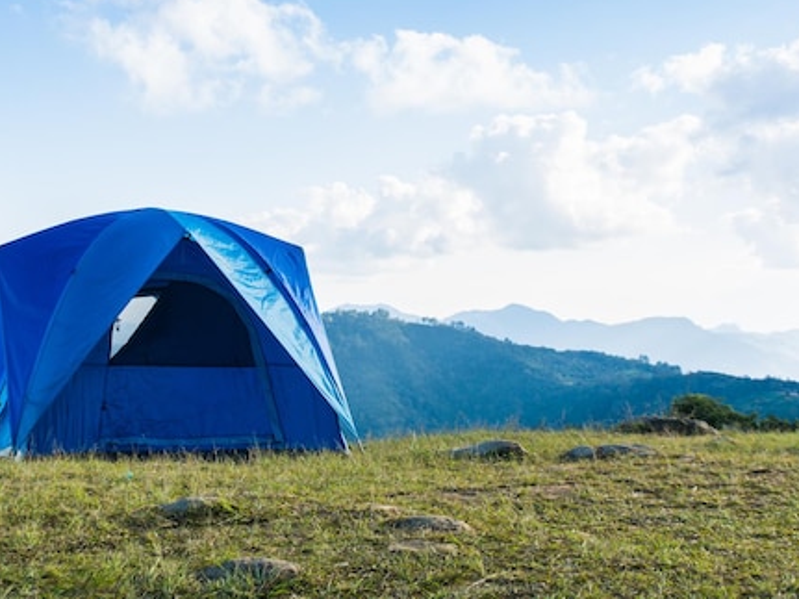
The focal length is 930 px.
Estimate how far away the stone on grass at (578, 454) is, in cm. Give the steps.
Edge pixels: (560, 456), (596, 452)
True size ≈ 37.5 cm
Size in pixels = √((596 - 560)² + (456 - 452)²) = 36 px
Distance from the camera = focal length · true size / size in pixels = 930 · 37.5 / 36 = 968.8 cm
